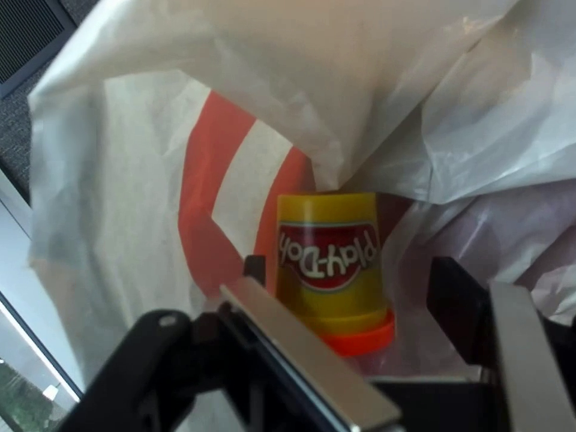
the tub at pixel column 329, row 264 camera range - 15.5 centimetres
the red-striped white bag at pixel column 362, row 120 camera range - 15.6 centimetres
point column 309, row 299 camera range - 15.7 centimetres
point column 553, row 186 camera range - 17.0 centimetres
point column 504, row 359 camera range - 9.4 centimetres
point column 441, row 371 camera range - 19.3 centimetres
